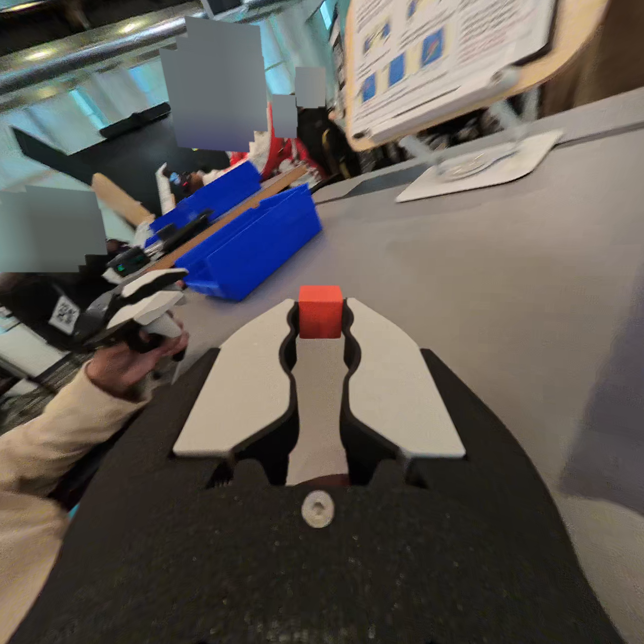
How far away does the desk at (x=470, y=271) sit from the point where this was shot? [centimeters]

Roughly 28.3 centimeters

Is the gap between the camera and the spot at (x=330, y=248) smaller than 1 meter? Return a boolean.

True

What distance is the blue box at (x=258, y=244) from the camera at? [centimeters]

Roughly 52.0 centimeters

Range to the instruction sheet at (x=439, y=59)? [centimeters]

Roughly 35.8 centimeters

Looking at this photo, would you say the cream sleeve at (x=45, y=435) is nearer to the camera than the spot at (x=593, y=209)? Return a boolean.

False

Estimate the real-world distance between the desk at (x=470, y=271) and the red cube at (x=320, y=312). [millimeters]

Roughly 229 millimeters

